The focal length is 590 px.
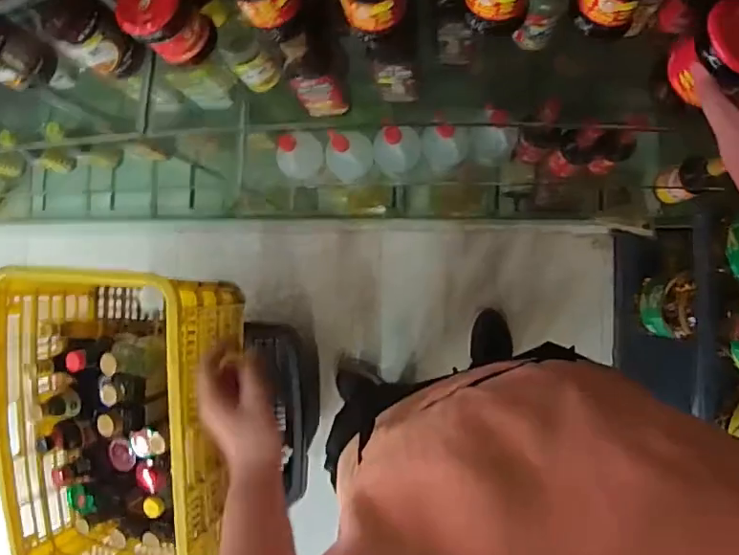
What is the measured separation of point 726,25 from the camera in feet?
1.13

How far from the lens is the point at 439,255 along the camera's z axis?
153.2 cm

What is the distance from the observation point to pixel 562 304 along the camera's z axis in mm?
1494

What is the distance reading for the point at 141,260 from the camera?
5.403 ft

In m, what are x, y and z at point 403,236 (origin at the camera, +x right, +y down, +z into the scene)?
(0.088, -0.108, 1.536)

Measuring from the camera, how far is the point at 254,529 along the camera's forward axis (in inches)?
19.68

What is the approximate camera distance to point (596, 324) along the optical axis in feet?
4.86

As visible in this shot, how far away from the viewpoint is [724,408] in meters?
0.88

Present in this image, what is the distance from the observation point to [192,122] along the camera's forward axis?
0.91 m

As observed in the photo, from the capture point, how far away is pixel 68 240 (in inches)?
65.57
